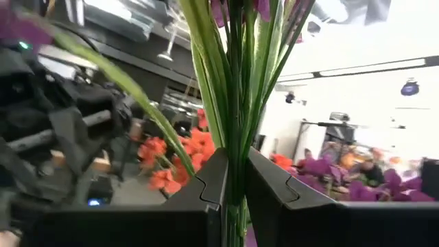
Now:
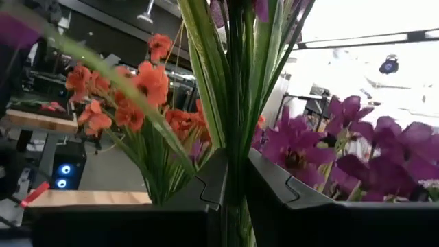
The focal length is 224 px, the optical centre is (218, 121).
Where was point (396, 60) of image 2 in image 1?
[416, 82]
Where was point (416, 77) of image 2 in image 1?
out of view
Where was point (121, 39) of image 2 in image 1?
[143, 76]
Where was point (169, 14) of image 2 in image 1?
[187, 51]
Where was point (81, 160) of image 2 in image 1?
[108, 195]
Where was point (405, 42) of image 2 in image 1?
[423, 66]
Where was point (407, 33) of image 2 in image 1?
[425, 59]
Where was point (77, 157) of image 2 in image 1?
[105, 192]
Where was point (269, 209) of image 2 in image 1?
on the gripper
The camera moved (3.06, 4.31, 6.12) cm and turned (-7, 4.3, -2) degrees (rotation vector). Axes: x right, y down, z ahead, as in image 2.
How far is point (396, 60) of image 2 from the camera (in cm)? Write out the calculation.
Match in image 1: (416, 82)
Lens distortion: small
With the camera's turn undone = (416, 82) rotated by (7, -4.3, 2) degrees = (394, 63)
Parallax in y = 63 − 60 = 3 px, too small to triangulate
Depth by eye ≈ 337.9 cm
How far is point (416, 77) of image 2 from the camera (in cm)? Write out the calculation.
Match in image 1: out of view, so can't triangulate
Depth by eye ≈ 323.8 cm
